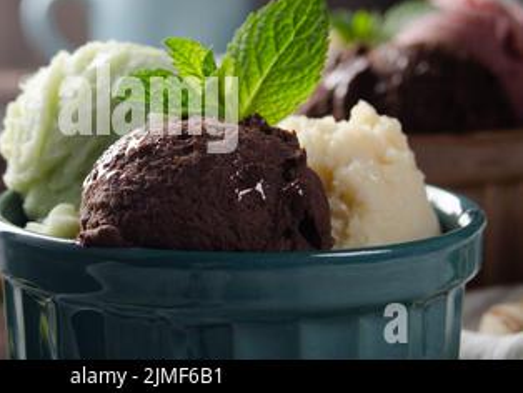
Q1. How far is the surface at (32, 195) to the ice cream scoop located at (205, 190), in centimeters? No need to be exact. Digits only.
A1. 6

Q2. How far does the pistachio ice cream scoop located at (42, 127) lie from the point of view of this shot, in centimeters? No need to be exact. Digits only.
A2. 45

Q3. What depth does the camera see the ice cream scoop located at (205, 190) at, in centimeters? No need to be exact. Digits only.
A3. 40

Q4. how far between the surface at (85, 144) and the teal ceramic bowl located at (235, 293)
[centimeters] No need to be exact. Digits only.
A4. 7

Q5. For the log: distance between the mint sprig located at (254, 60) and the vanilla ice cream scoop located at (367, 177), in centimeters? No need to be exact. Digits only.
A5. 3

